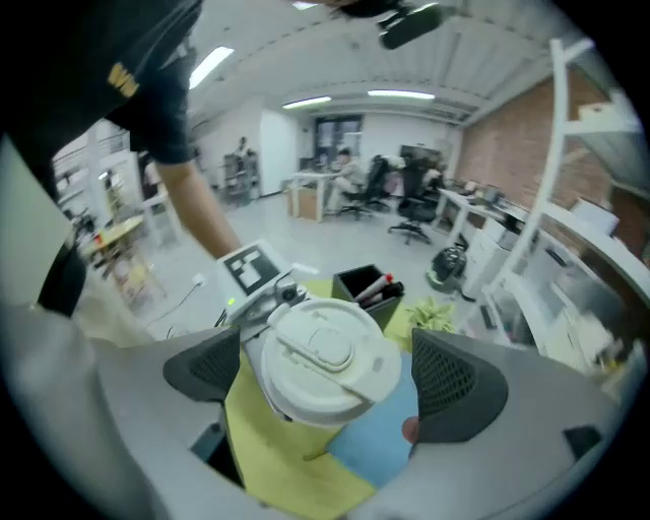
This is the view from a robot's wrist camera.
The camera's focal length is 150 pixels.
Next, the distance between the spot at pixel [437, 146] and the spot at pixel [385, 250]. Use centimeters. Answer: 394.7 centimeters
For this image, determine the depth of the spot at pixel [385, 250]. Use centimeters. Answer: 178.4 centimeters
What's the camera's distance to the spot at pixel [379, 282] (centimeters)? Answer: 24.1 centimeters
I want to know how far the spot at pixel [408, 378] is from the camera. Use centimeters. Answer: 20.0 centimeters
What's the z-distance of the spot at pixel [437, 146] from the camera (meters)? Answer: 3.081 meters
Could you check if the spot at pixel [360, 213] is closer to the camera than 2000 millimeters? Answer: no
